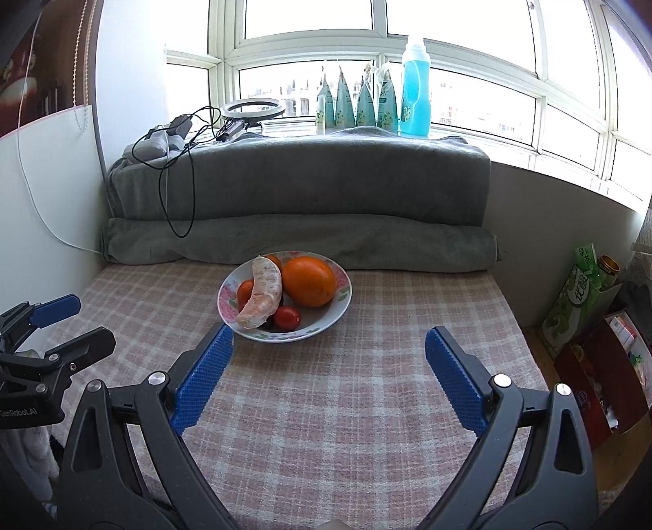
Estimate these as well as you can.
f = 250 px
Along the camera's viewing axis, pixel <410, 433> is 185 millimeters out.
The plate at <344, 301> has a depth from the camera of 306 millimeters.
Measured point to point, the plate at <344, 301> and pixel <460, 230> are 242 millimeters apart.
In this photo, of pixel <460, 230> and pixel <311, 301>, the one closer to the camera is pixel <311, 301>.
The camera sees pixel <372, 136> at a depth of 390 millimeters.
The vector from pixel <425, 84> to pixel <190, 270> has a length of 702 millimeters.
